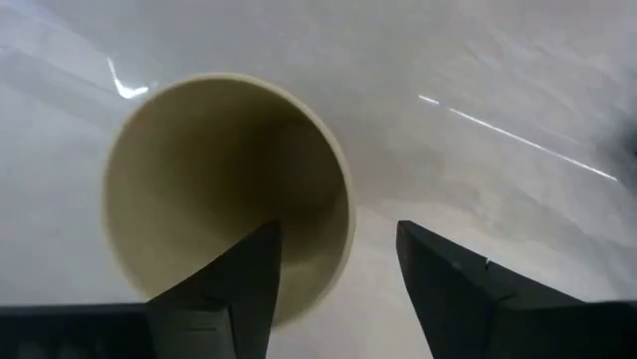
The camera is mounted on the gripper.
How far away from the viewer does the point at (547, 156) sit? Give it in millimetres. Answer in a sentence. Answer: The point at (547, 156) has a depth from the camera of 196 millimetres.
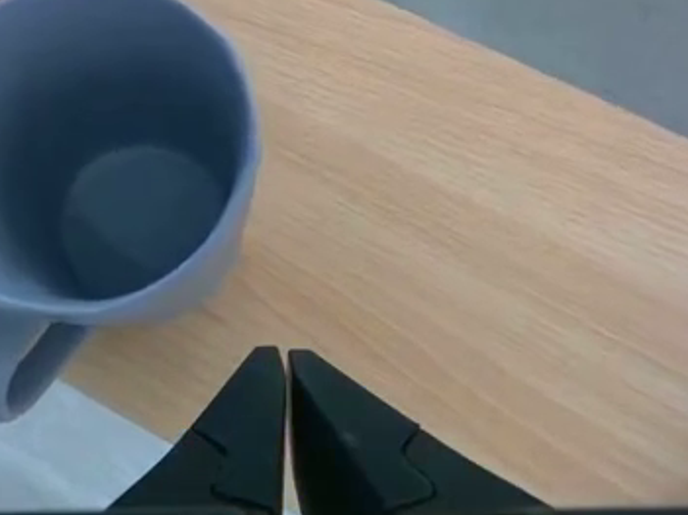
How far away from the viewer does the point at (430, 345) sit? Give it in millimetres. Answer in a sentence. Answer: The point at (430, 345) has a depth from the camera of 242 millimetres.
